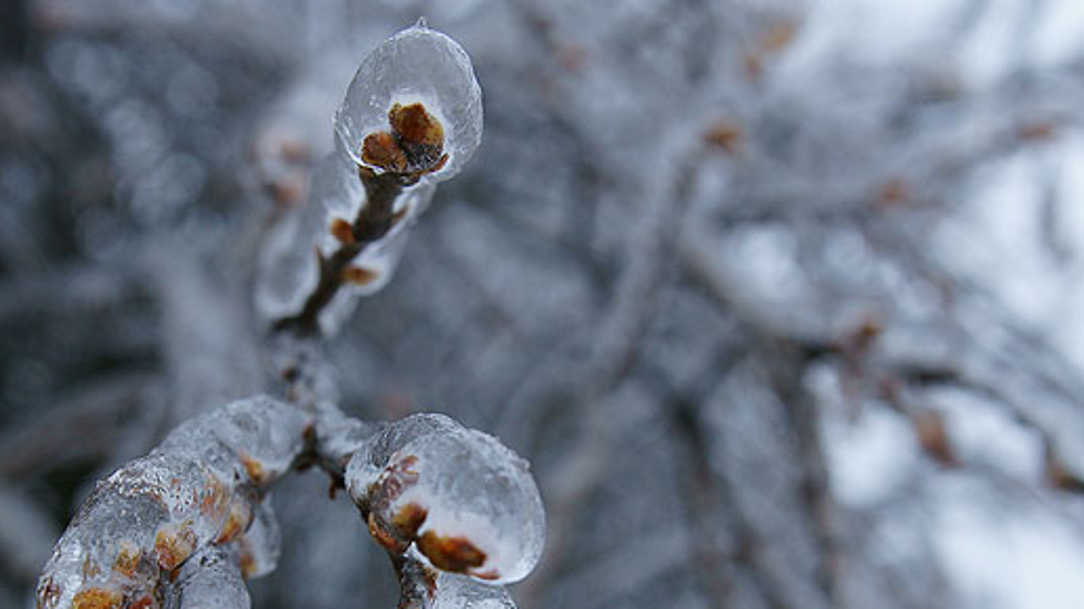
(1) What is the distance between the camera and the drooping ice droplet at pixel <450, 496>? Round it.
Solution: 0.09 metres
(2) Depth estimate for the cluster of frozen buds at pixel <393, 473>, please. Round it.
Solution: 0.10 metres
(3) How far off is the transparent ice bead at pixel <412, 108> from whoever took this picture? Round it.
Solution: 0.10 metres
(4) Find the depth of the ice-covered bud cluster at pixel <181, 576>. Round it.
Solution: 0.10 metres
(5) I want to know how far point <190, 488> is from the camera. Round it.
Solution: 0.10 metres
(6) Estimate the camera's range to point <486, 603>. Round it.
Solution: 0.10 metres
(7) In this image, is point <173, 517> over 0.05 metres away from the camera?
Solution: yes
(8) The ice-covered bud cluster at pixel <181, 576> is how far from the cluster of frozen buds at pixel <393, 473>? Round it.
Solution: 0.02 metres
